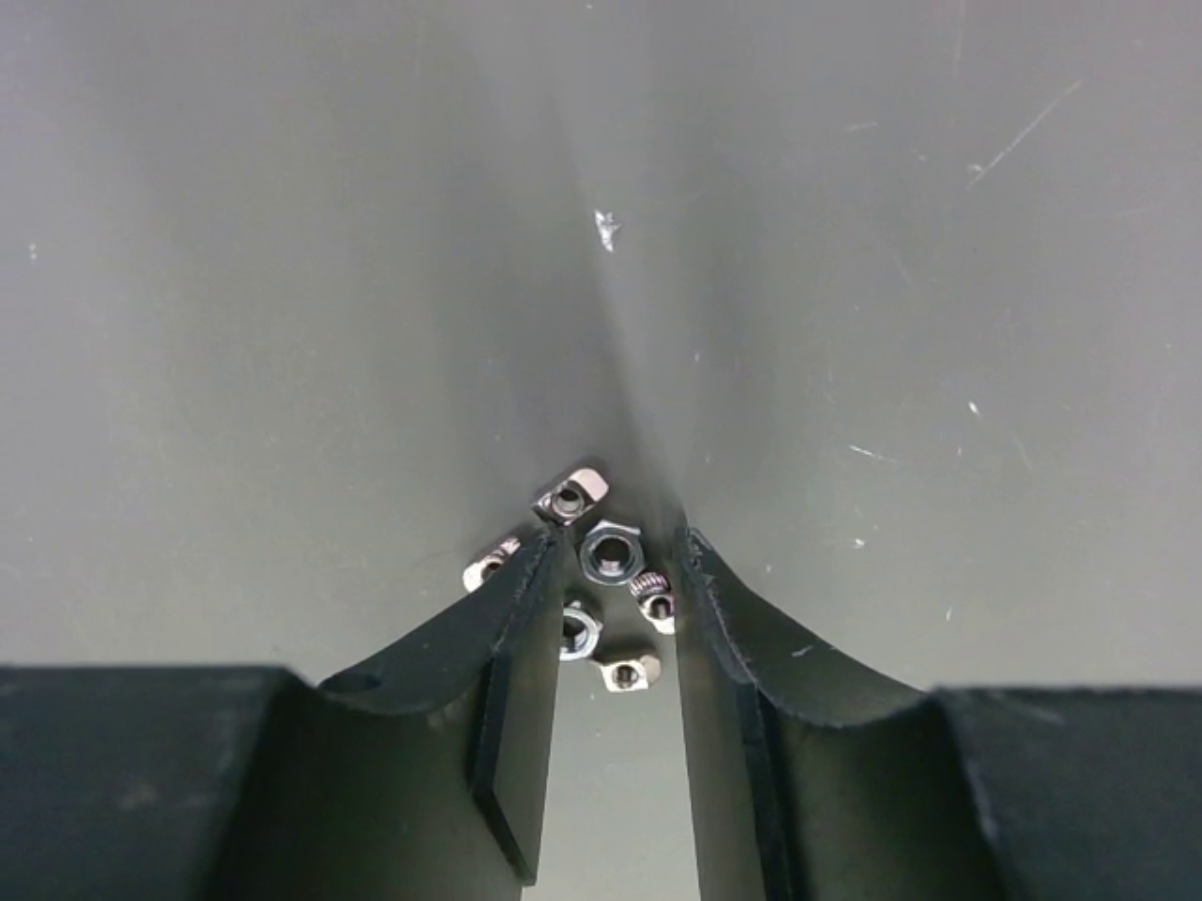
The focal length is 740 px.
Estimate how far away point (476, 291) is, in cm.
13.5
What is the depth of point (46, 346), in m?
0.140
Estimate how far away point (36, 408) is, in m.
0.144
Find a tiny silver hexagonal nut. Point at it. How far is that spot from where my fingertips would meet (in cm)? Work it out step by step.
Where the fingertips would meet: pixel (615, 546), depth ≈ 14.9 cm
Tiny silver hexagonal nut: pixel (631, 674), depth ≈ 15.8 cm
Forward = object depth - fingertip depth = 15.8 - 14.9 = 0.9 cm
Right of the fingertips ≈ 0.4 cm
Down from the fingertips ≈ 2.9 cm
Total distance = √(forward² + right² + down²) = √(0.9² + 0.4² + 2.9²) = 3.1 cm
